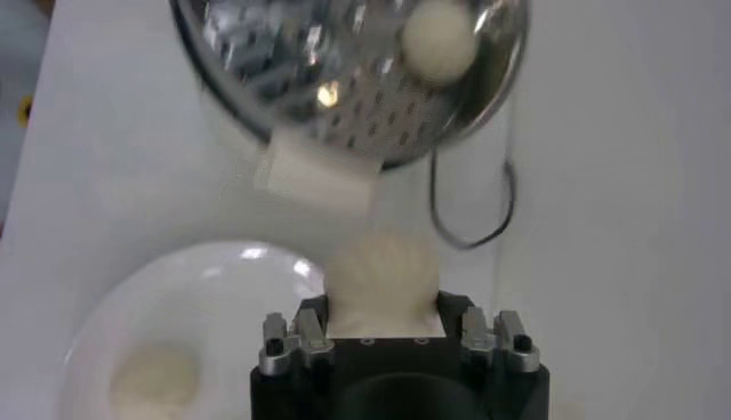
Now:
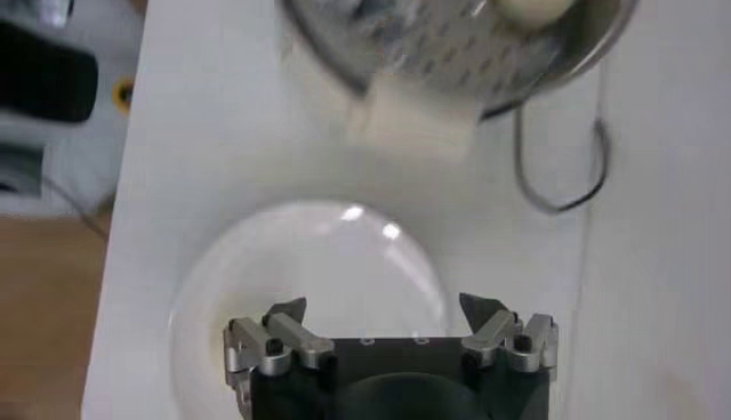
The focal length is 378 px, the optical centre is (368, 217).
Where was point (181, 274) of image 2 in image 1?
[75, 321]
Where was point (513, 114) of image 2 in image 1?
[429, 156]
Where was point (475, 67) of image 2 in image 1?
[382, 121]
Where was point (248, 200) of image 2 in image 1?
[157, 240]
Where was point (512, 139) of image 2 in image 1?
[428, 179]
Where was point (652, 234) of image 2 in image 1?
[554, 266]
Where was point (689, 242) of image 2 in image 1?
[585, 273]
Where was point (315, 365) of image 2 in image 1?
on the gripper
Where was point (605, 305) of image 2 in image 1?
hidden
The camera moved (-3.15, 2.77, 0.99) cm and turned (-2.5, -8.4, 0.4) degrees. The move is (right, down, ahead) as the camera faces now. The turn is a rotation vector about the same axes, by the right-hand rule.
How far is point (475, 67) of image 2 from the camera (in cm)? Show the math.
Match in image 1: (382, 121)
Lens distortion: small
Without the rotation = (382, 121) rotated by (2.5, 8.4, -0.4) degrees = (438, 101)
Shift in x = 438 - 475 = -37 px
Pixels from centre = 438 - 368 = 70 px
Depth = (focal length * move right - pixels from centre * move ahead) / shift = (378 * (-3.15) - 70 * 0.99) / (-37) = (-1190.7 - 69.3) / (-37) = -1260 / (-37) = 34.1 cm
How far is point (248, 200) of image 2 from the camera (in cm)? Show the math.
Match in image 1: (157, 240)
Lens distortion: small
Without the rotation = (157, 240) rotated by (2.5, 8.4, -0.4) degrees = (225, 224)
Shift in y = 224 - 200 = 24 px
Pixels from centre = 224 - 217 = 7 px
Depth = (focal length * move down - pixels from centre * move ahead) / shift = (378 * 2.77 - 7 * 0.99) / 24 = (1047.06 - 6.93) / 24 = 1040.13 / 24 = 43.3 cm
